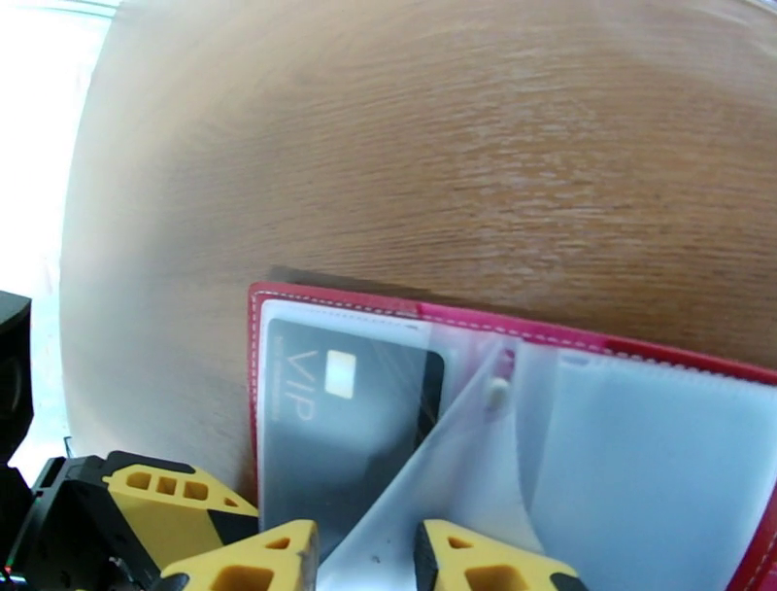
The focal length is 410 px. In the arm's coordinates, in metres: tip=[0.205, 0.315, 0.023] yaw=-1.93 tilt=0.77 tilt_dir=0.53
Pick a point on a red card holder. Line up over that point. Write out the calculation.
Red card holder: pixel (394, 308)
Spot straight below the gripper: (403, 515)
Offset right in the picture ≈ -0.006 m
Offset up in the picture ≈ 0.051 m
Picture right, in the arm's axes = (cos(yaw), sin(yaw)) = (cos(-1.93), sin(-1.93)) = (-0.352, -0.936)
Picture up, in the arm's axes = (-sin(yaw), cos(yaw)) = (0.936, -0.352)
Move = offset right × picture right + offset up × picture up = -0.006 × (-0.352, -0.936) + 0.051 × (0.936, -0.352) = (0.050, -0.012) m
Goal = tip + move = (0.205, 0.315) + (0.050, -0.012) = (0.255, 0.303) m
Length of the move = √(0.050² + (-0.012)²) = 0.051 m
Lined up before moving (within 0.02 m)? 0.051 ≥ 0.02, so no
